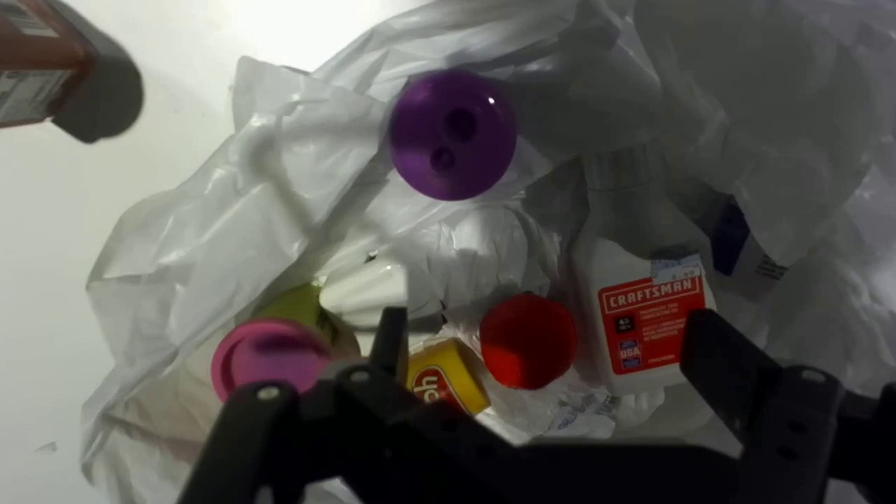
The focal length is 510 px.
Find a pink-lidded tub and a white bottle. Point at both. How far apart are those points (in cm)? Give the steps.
Pink-lidded tub: pixel (269, 350), depth ≈ 20.9 cm
White bottle: pixel (651, 316), depth ≈ 22.5 cm
Offset across the image ≈ 16.2 cm
Depth offset = 22.5 − 20.9 = 1.6 cm
Straight-line distance = √(offset across the image² + depth offset²) = √(16.2² + 1.6²) = 16.3 cm
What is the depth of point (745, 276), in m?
0.218
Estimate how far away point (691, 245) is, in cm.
21.7
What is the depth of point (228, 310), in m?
0.180
